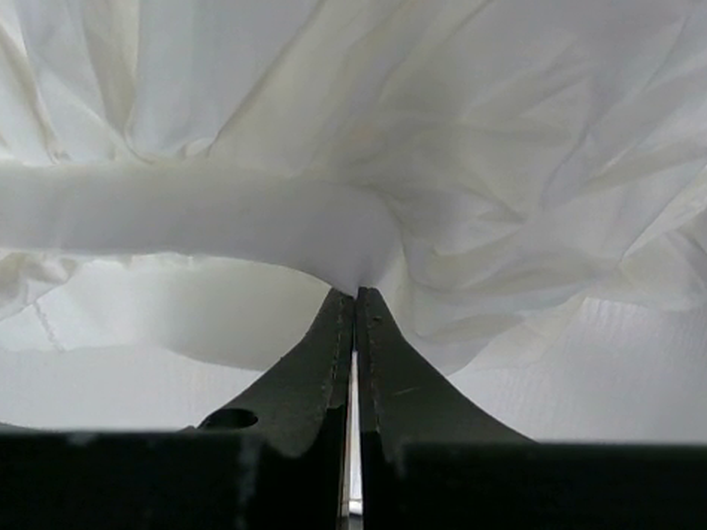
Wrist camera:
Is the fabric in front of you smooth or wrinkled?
Wrinkled and gathered
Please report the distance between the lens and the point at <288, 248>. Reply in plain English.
The point at <288, 248> sits about 19.0 centimetres away.
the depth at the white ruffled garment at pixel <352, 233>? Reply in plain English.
Looks like 18.5 centimetres.
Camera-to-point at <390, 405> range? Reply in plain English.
Looks like 7.7 centimetres.
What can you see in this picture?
Your dark gripper's two pointed fingers are at the edge of a crumpled piece of thin fabric with a smooth band, lying over a pale surface.
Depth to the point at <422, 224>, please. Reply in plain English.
It's 19.6 centimetres away.
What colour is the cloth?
White or off-white
